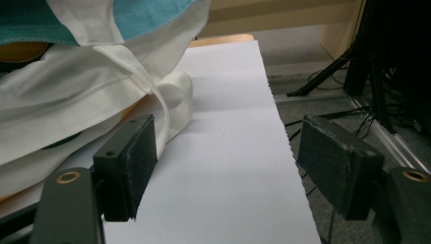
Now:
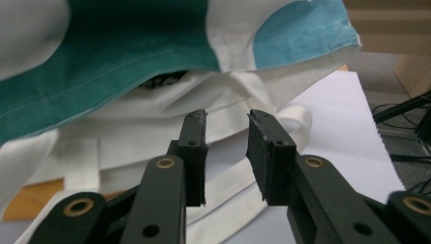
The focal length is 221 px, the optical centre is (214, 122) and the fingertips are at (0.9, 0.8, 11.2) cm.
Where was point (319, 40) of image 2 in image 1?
[173, 1]
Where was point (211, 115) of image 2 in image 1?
[91, 97]
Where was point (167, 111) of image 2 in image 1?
[28, 98]
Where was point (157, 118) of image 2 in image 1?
[19, 109]
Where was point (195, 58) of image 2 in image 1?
[38, 34]
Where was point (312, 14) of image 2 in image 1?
out of view
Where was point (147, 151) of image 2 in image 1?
[20, 149]
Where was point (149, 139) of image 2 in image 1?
[21, 135]
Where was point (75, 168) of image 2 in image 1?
out of view
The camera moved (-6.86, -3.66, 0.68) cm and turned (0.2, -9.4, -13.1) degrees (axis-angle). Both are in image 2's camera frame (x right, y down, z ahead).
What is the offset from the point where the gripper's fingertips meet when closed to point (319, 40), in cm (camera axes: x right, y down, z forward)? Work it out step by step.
Same point in image 1: (173, 1)
Lens distortion: small
Without the rotation = (173, 1) rotated by (-0.2, 9.4, 13.1) degrees = (237, 1)
Parallax in x = 237 - 319 = -82 px
Pixels from centre = 237 - 214 = 23 px
Depth = (focal length * move right - pixels from centre * move ahead) / parallax = (221 * (-6.86) - 23 * 0.68) / (-82) = (-1516.06 - 15.64) / (-82) = -1531.7 / (-82) = 18.7 cm
Right of the camera = (x - centre x) * depth / focal length = (319 - 214) * 18.7 / 221 = 8.9 cm
Down from the camera = (y - centre y) * depth / focal length = (40 - 122) * 18.7 / 221 = -6.9 cm
From the fingertips = (right, down, depth) - fingertips = (8.9, -6.9, 18.7) - (0.9, 0.8, 11.2) = (8.0, -7.7, 7.5) cm
Would the fingertips close on that exact spot? no
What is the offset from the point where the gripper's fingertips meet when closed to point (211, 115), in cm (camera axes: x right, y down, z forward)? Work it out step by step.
Same point in image 1: (91, 97)
Lens distortion: small
Without the rotation = (91, 97) rotated by (-0.2, 9.4, 13.1) degrees = (143, 78)
Parallax in x = 143 - 211 = -68 px
Pixels from centre = 143 - 214 = -71 px
Depth = (focal length * move right - pixels from centre * move ahead) / parallax = (221 * (-6.86) - (-71) * 0.68) / (-68) = (-1516.06 - (-48.28)) / (-68) = -1467.78 / (-68) = 21.6 cm
Right of the camera = (x - centre x) * depth / focal length = (211 - 214) * 21.6 / 221 = -0.3 cm
Down from the camera = (y - centre y) * depth / focal length = (115 - 122) * 21.6 / 221 = -0.7 cm
From the fingertips = (right, down, depth) - fingertips = (-0.3, -0.7, 21.6) - (0.9, 0.8, 11.2) = (-1.2, -1.5, 10.4) cm
Would the fingertips close on that exact spot? no
